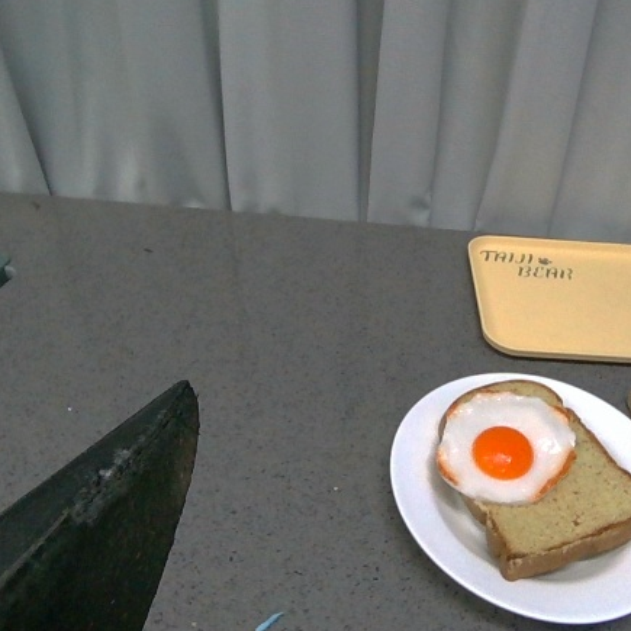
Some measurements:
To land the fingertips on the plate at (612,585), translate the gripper 12.6 cm to the right, 25.1 cm down and 13.0 cm forward.
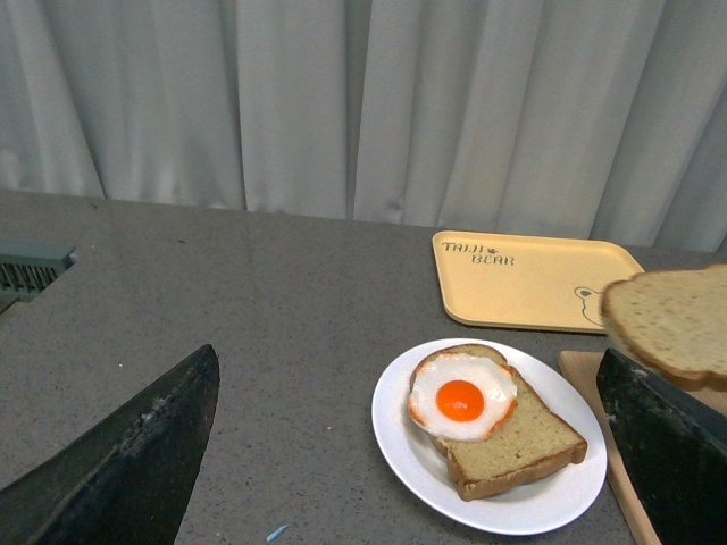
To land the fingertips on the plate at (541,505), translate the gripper 12.4 cm to the right, 24.9 cm down and 12.8 cm forward.
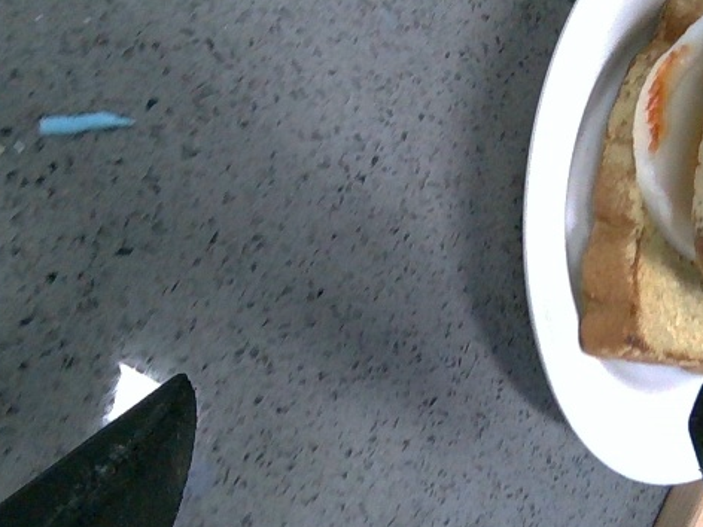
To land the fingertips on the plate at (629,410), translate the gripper 7.2 cm to the right, 6.6 cm down and 7.3 cm forward.
